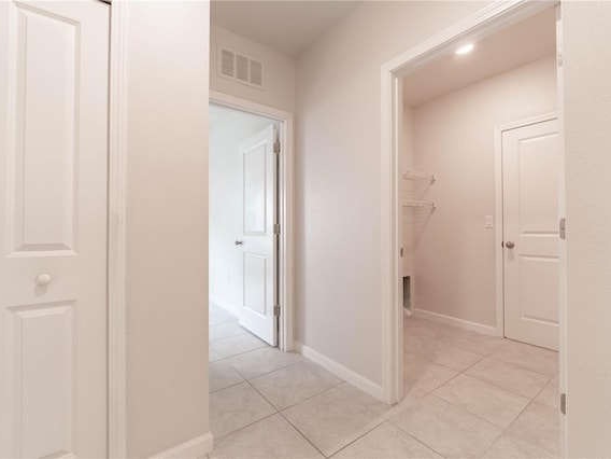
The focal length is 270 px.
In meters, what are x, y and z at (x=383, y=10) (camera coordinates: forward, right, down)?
(1.80, 0.52, -1.45)

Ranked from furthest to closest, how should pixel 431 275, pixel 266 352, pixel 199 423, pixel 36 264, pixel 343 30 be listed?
pixel 431 275, pixel 266 352, pixel 343 30, pixel 199 423, pixel 36 264

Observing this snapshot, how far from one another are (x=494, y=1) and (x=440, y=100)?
2.22 m

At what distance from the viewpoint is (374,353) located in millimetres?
1822

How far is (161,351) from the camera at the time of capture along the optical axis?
1250 millimetres

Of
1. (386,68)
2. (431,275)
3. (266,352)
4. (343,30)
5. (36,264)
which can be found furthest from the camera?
(431,275)

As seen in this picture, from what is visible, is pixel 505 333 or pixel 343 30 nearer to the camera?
pixel 343 30

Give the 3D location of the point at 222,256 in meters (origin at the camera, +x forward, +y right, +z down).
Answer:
(3.92, -1.17, 0.39)

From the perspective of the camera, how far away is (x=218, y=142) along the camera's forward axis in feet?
12.7

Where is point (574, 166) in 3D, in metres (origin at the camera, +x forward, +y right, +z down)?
(0.78, 0.78, -0.18)

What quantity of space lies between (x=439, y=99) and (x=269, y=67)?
7.02 feet

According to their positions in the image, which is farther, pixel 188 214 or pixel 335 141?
pixel 335 141

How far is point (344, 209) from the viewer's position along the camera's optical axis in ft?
6.77

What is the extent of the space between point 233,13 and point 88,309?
2173 millimetres

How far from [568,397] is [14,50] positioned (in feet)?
7.17

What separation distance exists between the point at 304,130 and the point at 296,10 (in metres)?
0.86

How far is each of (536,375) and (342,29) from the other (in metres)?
3.00

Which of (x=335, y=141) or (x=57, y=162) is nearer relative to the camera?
(x=57, y=162)

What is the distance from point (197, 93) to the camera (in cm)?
134

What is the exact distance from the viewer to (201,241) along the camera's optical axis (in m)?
1.35

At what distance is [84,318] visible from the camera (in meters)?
1.13

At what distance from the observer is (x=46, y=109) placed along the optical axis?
1.08 meters

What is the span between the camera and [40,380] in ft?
3.51
